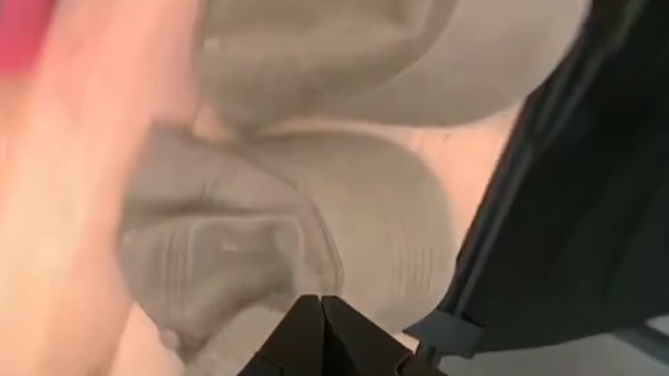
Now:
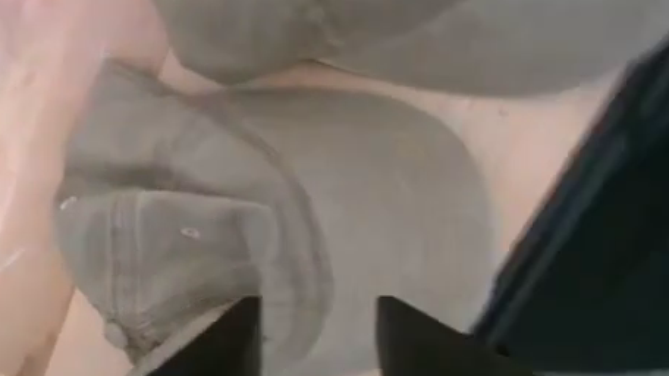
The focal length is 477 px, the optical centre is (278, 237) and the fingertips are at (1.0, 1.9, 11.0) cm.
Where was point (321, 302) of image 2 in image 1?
[337, 282]
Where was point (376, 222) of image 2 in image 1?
[369, 221]
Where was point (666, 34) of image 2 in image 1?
[547, 75]
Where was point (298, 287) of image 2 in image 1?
[321, 273]
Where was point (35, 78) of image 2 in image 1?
[98, 142]
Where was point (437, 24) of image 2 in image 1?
[398, 80]
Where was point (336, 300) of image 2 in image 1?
[346, 281]
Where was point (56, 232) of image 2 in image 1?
[117, 261]
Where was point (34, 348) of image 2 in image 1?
[96, 361]
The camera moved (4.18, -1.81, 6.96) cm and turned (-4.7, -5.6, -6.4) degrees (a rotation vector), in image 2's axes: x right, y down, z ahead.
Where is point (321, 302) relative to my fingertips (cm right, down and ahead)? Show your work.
Match in image 1: (337, 282)
Lens distortion: small
Without the rotation = (337, 282) rotated by (4.7, 5.6, 6.4) degrees = (381, 252)
Disparity in x = 381 - 321 = 60 px
Pixels from centre = 381 - 278 = 103 px
Depth = (focal length * move right - pixels from centre * move ahead) / disparity = (477 * 4.18 - 103 * 6.96) / 60 = (1993.86 - 716.88) / 60 = 1276.98 / 60 = 21.3 cm
Right of the camera = (x - centre x) * depth / focal length = (321 - 278) * 21.3 / 477 = 1.9 cm
Down from the camera = (y - centre y) * depth / focal length = (302 - 237) * 21.3 / 477 = 2.9 cm
From the fingertips = (right, down, depth) - fingertips = (1.9, 2.9, 21.3) - (1.0, 1.9, 11.0) = (0.9, 1.0, 10.3) cm
If I closed now, would that point be between the fingertips? no
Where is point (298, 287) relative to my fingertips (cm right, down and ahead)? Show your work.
Match in image 1: (321, 273)
Lens distortion: small
Without the rotation = (321, 273) rotated by (4.7, 5.6, 6.4) degrees = (366, 241)
Disparity in x = 366 - 298 = 68 px
Pixels from centre = 366 - 278 = 88 px
Depth = (focal length * move right - pixels from centre * move ahead) / disparity = (477 * 4.18 - 88 * 6.96) / 68 = (1993.86 - 612.48) / 68 = 1381.38 / 68 = 20.3 cm
Right of the camera = (x - centre x) * depth / focal length = (298 - 278) * 20.3 / 477 = 0.9 cm
Down from the camera = (y - centre y) * depth / focal length = (287 - 237) * 20.3 / 477 = 2.1 cm
From the fingertips = (right, down, depth) - fingertips = (0.9, 2.1, 20.3) - (1.0, 1.9, 11.0) = (-0.1, 0.2, 9.3) cm
If I closed now, would that point be between the fingertips? no
